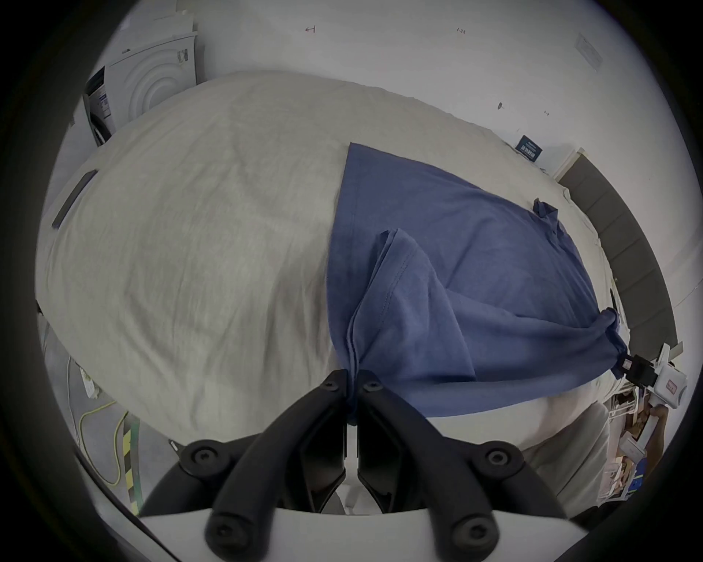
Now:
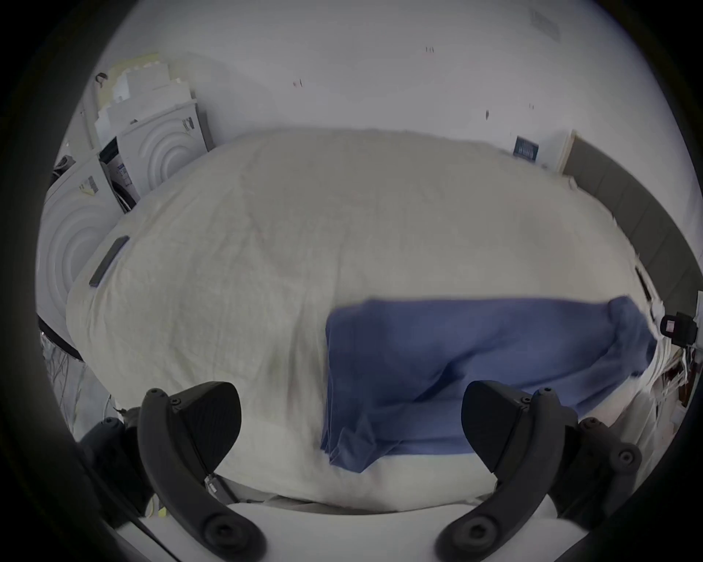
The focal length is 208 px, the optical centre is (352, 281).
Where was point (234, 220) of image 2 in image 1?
[216, 150]
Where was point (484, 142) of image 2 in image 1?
[488, 129]
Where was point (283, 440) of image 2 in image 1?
[257, 413]
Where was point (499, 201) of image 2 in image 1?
[498, 186]
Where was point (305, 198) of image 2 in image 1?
[300, 137]
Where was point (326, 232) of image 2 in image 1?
[321, 174]
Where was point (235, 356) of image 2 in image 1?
[201, 307]
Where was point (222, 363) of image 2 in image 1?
[184, 314]
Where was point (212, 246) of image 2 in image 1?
[186, 177]
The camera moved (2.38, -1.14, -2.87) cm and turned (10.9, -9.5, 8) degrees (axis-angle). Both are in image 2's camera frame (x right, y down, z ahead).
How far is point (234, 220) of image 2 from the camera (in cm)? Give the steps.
Same point in image 1: (216, 150)
Lens distortion: too large to triangulate
Depth ≈ 31.6 cm
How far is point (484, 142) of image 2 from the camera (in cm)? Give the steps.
Same point in image 1: (488, 129)
Lens distortion: too large to triangulate
Depth ≈ 82.1 cm
